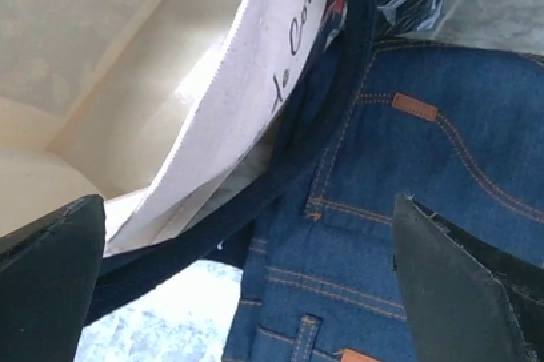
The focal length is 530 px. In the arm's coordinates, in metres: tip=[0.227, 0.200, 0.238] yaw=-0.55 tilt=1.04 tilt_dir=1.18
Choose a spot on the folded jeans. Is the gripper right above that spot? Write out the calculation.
Folded jeans: at (467, 161)
Spot straight below the gripper: (336, 217)
Gap right in the image ≈ 0.082 m
Gap up in the image ≈ 0.034 m
Image right, in the arm's axes = (cos(yaw), sin(yaw)) = (cos(-0.55), sin(-0.55)) = (0.853, -0.523)
Image up, in the arm's axes = (-sin(yaw), cos(yaw)) = (0.523, 0.853)
Move = gap right × image right + gap up × image up = 0.082 × (0.853, -0.523) + 0.034 × (0.523, 0.853) = (0.088, -0.014) m
Target = tip + move = (0.227, 0.200) + (0.088, -0.014) = (0.315, 0.186) m
Distance to move = √(0.088² + (-0.014)²) = 0.089 m
Lined up (within 0.02 m)? 0.089 ≥ 0.02, so no
